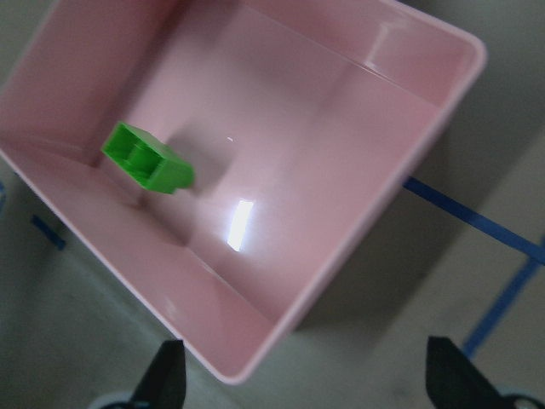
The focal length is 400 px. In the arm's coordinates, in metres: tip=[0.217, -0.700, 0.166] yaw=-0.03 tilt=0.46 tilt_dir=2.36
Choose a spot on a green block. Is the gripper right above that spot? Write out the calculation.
Green block: pixel (150, 162)
Where the gripper would land: (362, 314)
Gap right in the picture: about -0.170 m
Gap up in the picture: about 0.133 m
Picture right, in the arm's axes = (cos(yaw), sin(yaw)) = (cos(-0.03), sin(-0.03)) = (1.000, -0.030)
Picture up, in the arm's axes = (-sin(yaw), cos(yaw)) = (0.030, 1.000)
Move = gap right * picture right + gap up * picture up = -0.170 * (1.000, -0.030) + 0.133 * (0.030, 1.000) = (-0.166, 0.138) m
Target = tip + move = (0.217, -0.700) + (-0.166, 0.138) = (0.051, -0.562) m
Length of the move = sqrt((-0.166)^2 + 0.138^2) = 0.216 m
Lined up (within 0.02 m)? 0.216 >= 0.02, so no
